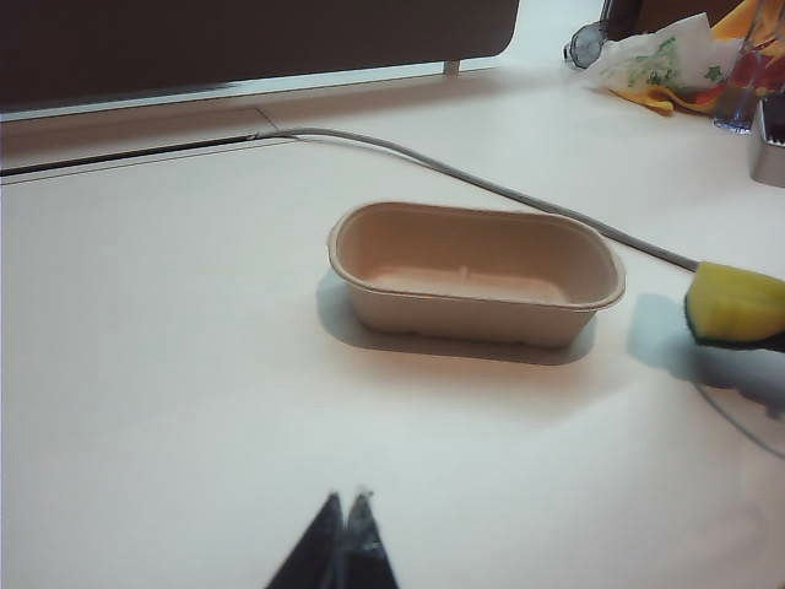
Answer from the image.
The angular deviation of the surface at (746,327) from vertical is 7 deg.
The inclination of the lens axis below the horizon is 38 deg.
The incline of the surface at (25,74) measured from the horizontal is 85 deg.
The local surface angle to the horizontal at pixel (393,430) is 0 deg.
